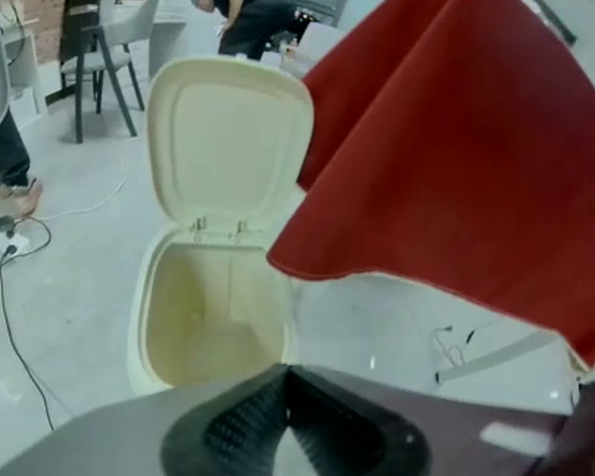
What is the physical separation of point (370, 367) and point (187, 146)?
77.8cm

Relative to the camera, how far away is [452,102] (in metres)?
0.15

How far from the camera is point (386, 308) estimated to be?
0.83m

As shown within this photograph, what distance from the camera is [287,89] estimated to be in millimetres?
214

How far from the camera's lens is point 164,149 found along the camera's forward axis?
24.2 cm

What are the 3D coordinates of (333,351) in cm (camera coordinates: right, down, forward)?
(12.1, 36.6, 66.3)

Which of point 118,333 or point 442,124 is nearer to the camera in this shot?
point 442,124

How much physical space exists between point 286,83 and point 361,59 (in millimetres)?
77

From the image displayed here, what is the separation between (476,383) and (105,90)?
10.777 feet

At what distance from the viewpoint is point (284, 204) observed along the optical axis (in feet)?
1.12

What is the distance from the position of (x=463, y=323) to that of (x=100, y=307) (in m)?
1.49

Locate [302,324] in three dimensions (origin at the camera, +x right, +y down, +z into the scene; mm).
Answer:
(19, 283, 691)

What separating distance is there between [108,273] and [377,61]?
86.3 centimetres

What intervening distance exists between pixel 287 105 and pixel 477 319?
4.398 ft

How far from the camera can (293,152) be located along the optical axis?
27.3 centimetres

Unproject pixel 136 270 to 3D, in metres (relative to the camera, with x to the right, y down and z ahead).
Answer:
(-0.541, 0.101, 0.637)

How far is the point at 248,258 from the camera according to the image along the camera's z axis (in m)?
0.40

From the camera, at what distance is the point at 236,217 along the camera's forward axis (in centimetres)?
35.3

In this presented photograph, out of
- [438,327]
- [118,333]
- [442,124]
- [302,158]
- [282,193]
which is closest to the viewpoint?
[442,124]

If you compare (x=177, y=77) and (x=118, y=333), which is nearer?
(x=177, y=77)

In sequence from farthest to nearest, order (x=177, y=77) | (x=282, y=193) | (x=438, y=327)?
1. (x=438, y=327)
2. (x=282, y=193)
3. (x=177, y=77)

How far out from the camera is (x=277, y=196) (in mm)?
331

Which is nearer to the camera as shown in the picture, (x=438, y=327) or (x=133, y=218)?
(x=133, y=218)
